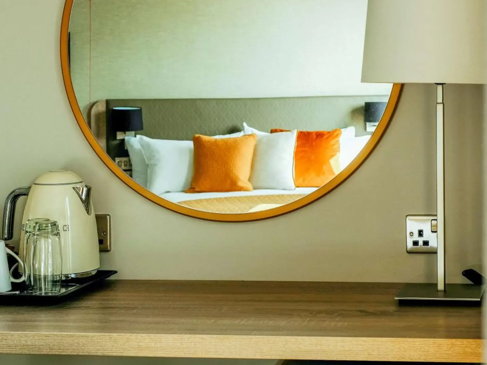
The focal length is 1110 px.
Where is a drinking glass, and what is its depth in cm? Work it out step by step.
Pixel: (46, 258)
Opposite edges: (46, 220), (46, 294)
Size in the image = 294 − 220 = 74 px
Actual size ≈ 14.8 cm
Distance = focal length × actual size ÷ size in the image = 1110 × 14.8 ÷ 74 = 222.0 cm
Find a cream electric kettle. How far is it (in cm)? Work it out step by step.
Pixel: (68, 215)
Opposite edges: (33, 183), (99, 267)
Size in the image = √((99 − 33)² + (267 − 183)²) = 107 px
Actual size ≈ 22.2 cm
Distance = focal length × actual size ÷ size in the image = 1110 × 22.2 ÷ 107 = 230.3 cm
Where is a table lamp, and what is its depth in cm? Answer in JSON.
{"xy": [428, 57], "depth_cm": 205.9}
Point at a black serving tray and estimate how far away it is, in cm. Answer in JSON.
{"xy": [10, 297], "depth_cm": 217.1}
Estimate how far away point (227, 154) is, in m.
2.371
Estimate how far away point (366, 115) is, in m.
2.326
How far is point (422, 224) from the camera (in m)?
2.337
